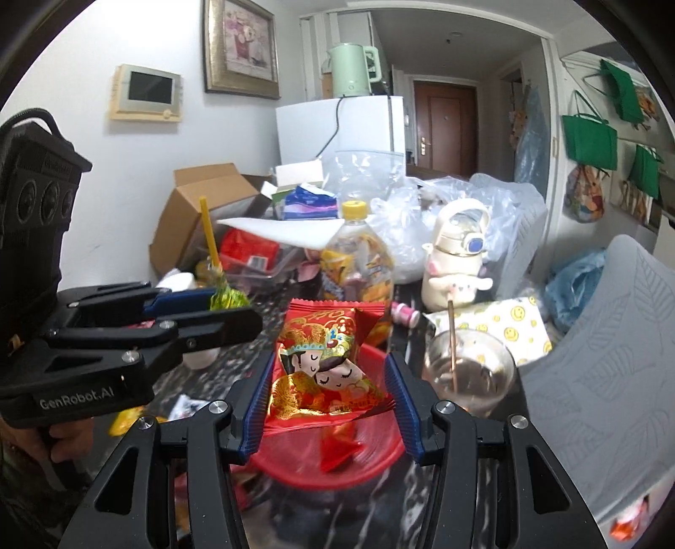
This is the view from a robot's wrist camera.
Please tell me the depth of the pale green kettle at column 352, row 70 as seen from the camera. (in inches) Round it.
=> Measured from the camera, the pale green kettle at column 352, row 70 is 28 inches away.
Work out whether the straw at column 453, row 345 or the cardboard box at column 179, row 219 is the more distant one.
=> Looking at the straw at column 453, row 345 and the cardboard box at column 179, row 219, the one further back is the cardboard box.
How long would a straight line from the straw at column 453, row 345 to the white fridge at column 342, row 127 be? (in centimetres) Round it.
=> The actual distance between the straw at column 453, row 345 and the white fridge at column 342, row 127 is close to 89 centimetres.
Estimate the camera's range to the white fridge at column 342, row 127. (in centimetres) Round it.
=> The camera sees the white fridge at column 342, row 127 at a depth of 83 centimetres.
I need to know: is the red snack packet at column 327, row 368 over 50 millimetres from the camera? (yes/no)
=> yes
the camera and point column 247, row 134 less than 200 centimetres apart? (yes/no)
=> yes
